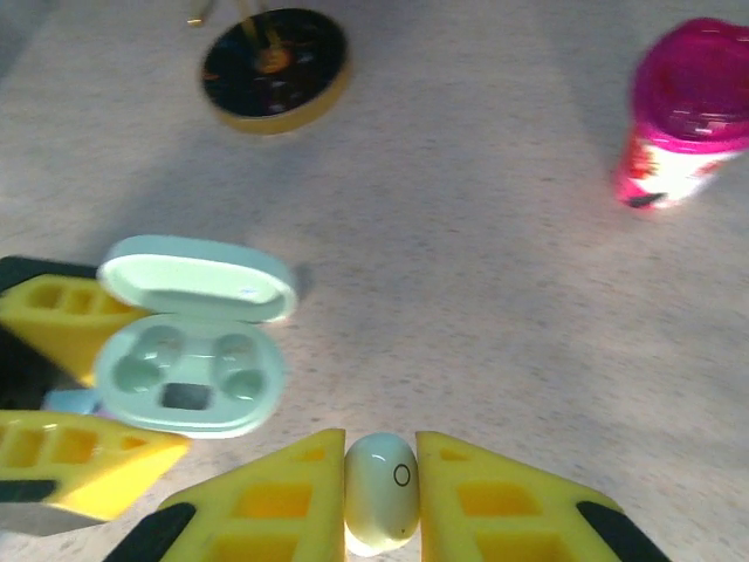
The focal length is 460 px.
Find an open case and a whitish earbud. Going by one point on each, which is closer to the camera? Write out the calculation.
Open case: pixel (193, 369), depth ≈ 14.9 cm
Whitish earbud: pixel (382, 492), depth ≈ 8.5 cm
Compare the depths: 8.5 < 14.9
Closer: whitish earbud
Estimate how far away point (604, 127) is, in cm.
39.9
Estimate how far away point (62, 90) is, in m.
0.514
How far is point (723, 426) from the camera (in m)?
0.297
